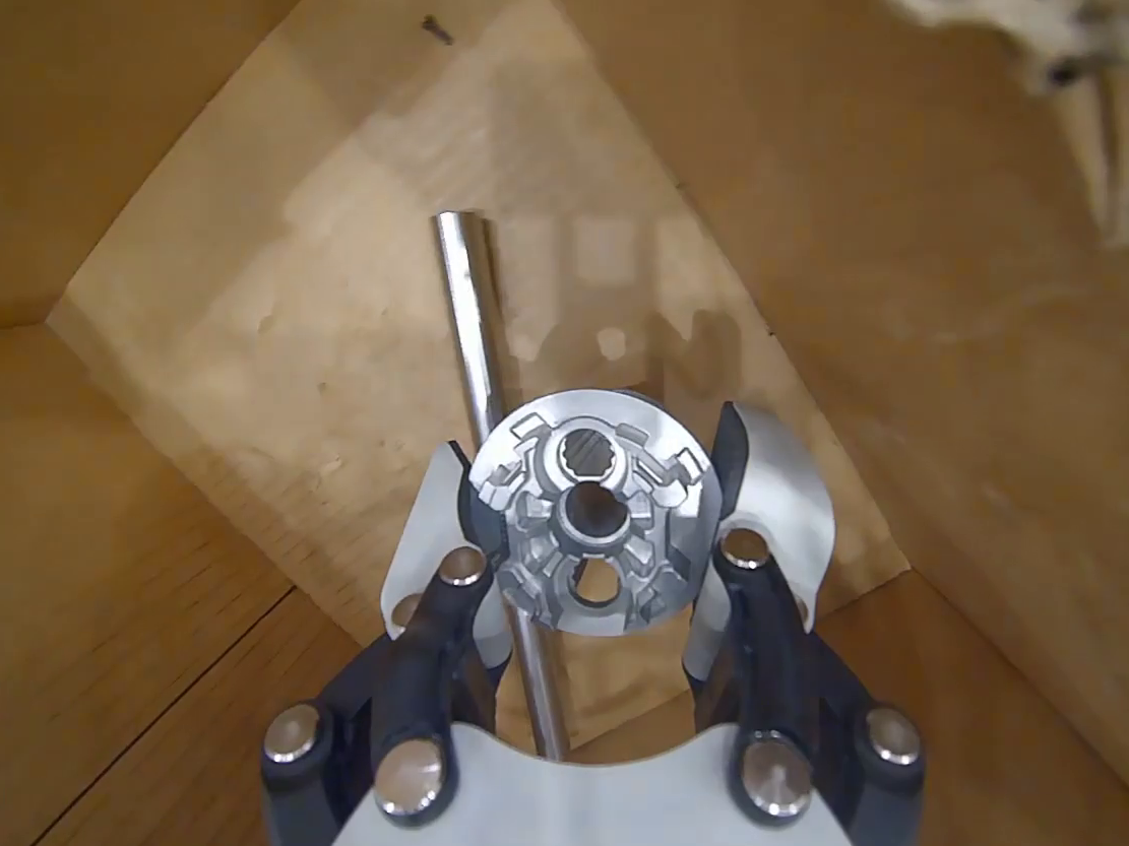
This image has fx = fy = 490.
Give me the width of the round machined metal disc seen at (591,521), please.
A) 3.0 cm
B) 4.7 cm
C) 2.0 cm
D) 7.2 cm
B)
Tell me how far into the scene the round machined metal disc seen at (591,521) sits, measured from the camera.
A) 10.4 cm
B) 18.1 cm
A)
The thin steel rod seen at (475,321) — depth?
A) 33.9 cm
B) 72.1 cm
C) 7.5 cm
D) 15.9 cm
D)
